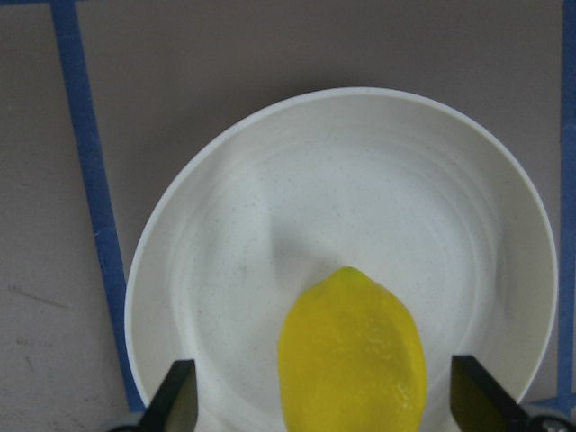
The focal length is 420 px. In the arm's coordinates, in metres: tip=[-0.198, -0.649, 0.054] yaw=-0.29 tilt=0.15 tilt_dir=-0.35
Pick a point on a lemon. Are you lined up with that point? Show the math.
Lemon: at (353, 364)
Where the gripper would land: (320, 366)
Gap right in the picture ≈ 0.010 m
Gap up in the picture ≈ 0.005 m
Picture right, in the arm's axes = (cos(yaw), sin(yaw)) = (cos(-0.29), sin(-0.29)) = (0.958, -0.286)
Picture up, in the arm's axes = (-sin(yaw), cos(yaw)) = (0.286, 0.958)
Move = gap right × picture right + gap up × picture up = 0.010 × (0.958, -0.286) + 0.005 × (0.286, 0.958) = (0.011, 0.002) m
New position = tip + move = (-0.198, -0.649) + (0.011, 0.002) = (-0.187, -0.647) m
Length of the move = √(0.011² + 0.002²) = 0.011 m
Lined up (within 0.02 m)? 0.011 < 0.02, so yes
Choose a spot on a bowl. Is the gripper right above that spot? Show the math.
Bowl: at (381, 182)
Where the gripper would land: (320, 366)
Gap right in the picture ≈ 0.040 m
Gap up in the picture ≈ 0.068 m
Picture right, in the arm's axes = (cos(yaw), sin(yaw)) = (cos(-0.29), sin(-0.29)) = (0.958, -0.286)
Picture up, in the arm's axes = (-sin(yaw), cos(yaw)) = (0.286, 0.958)
Move = gap right × picture right + gap up × picture up = 0.040 × (0.958, -0.286) + 0.068 × (0.286, 0.958) = (0.058, 0.054) m
New position = tip + move = (-0.198, -0.649) + (0.058, 0.054) = (-0.140, -0.595) m
Length of the move = √(0.058² + 0.054²) = 0.079 m
Lined up (within 0.02 m)? 0.079 ≥ 0.02, so no
